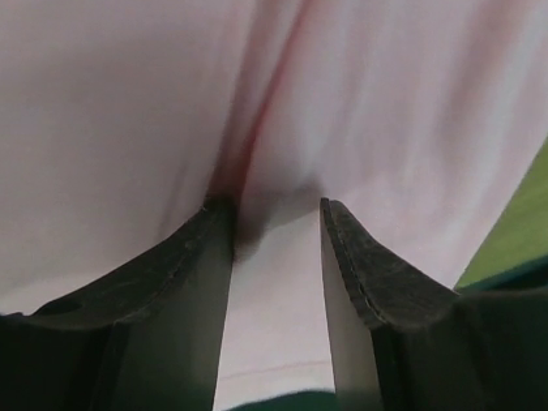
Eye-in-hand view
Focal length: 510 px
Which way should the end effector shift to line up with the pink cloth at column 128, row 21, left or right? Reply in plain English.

Relative to the end effector, the pink cloth at column 128, row 21 falls on the left.

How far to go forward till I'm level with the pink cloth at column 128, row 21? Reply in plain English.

The approach-axis offset between the TCP and the pink cloth at column 128, row 21 is 0.9 centimeters.

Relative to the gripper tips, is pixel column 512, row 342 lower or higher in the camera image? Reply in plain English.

Pixel column 512, row 342 is lower in the camera image.

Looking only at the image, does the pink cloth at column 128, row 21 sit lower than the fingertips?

No.

